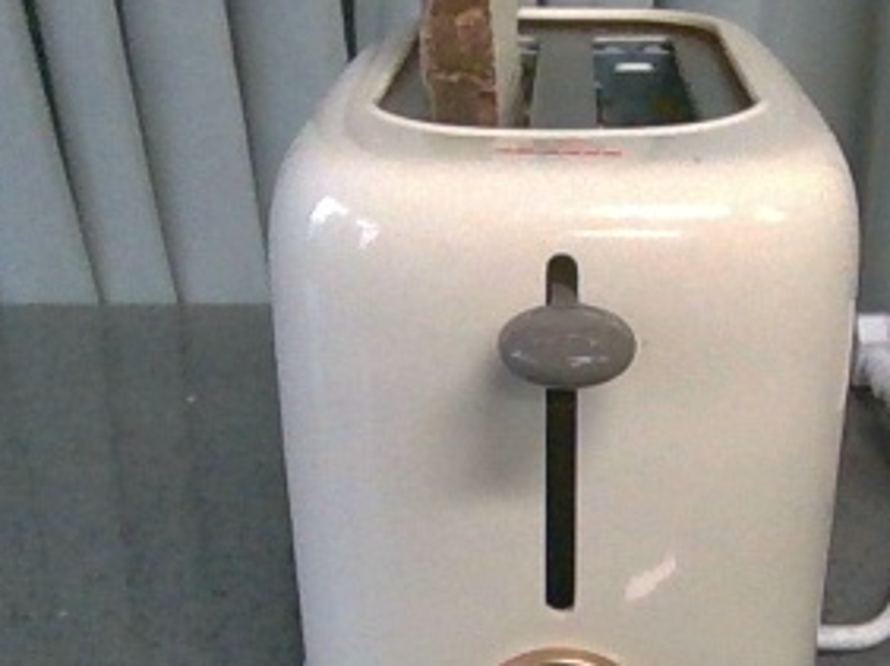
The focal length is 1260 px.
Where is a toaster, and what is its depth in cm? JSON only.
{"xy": [566, 333], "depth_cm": 21.5}
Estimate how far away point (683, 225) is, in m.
0.23
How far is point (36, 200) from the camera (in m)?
0.59
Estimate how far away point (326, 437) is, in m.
0.26
